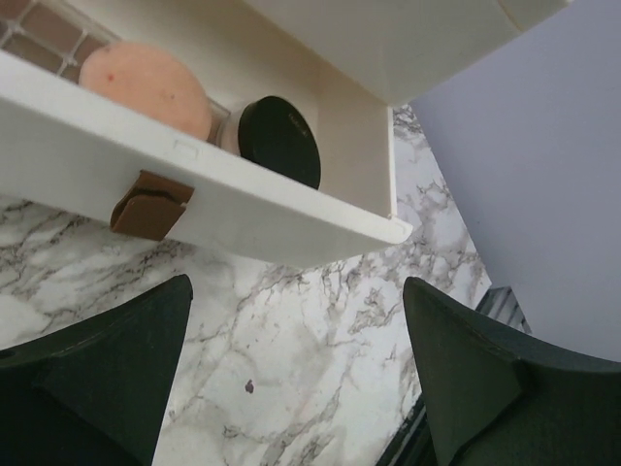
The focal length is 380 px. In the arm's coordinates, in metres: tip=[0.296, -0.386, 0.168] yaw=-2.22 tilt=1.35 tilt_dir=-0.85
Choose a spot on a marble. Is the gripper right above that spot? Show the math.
Marble: at (296, 373)
Where the gripper would land: (155, 333)
Offset right in the picture ≈ 0.124 m
Offset up in the picture ≈ -0.020 m
Picture right, in the arm's axes = (cos(yaw), sin(yaw)) = (cos(-2.22), sin(-2.22)) = (-0.605, -0.797)
Picture up, in the arm's axes = (-sin(yaw), cos(yaw)) = (0.797, -0.605)
Move = offset right · picture right + offset up · picture up = 0.124 · (-0.605, -0.797) + (-0.020) · (0.797, -0.605) = (-0.091, -0.087) m
Goal = tip + move = (0.296, -0.386) + (-0.091, -0.087) = (0.205, -0.473) m
Length of the move = √((-0.091)² + (-0.087)²) = 0.126 m
Lined up (within 0.02 m)? 0.126 ≥ 0.02, so no
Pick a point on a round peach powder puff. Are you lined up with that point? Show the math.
Round peach powder puff: at (139, 77)
Where the gripper would land: (155, 333)
Offset right in the picture ≈ -0.064 m
Offset up in the picture ≈ 0.093 m
Picture right, in the arm's axes = (cos(yaw), sin(yaw)) = (cos(-2.22), sin(-2.22)) = (-0.605, -0.797)
Picture up, in the arm's axes = (-sin(yaw), cos(yaw)) = (0.797, -0.605)
Move = offset right · picture right + offset up · picture up = -0.064 · (-0.605, -0.797) + 0.093 · (0.797, -0.605) = (0.113, -0.005) m
Goal = tip + move = (0.296, -0.386) + (0.113, -0.005) = (0.409, -0.391) m
Length of the move = √(0.113² + (-0.005)²) = 0.113 m
Lined up (within 0.02 m)? 0.113 ≥ 0.02, so no
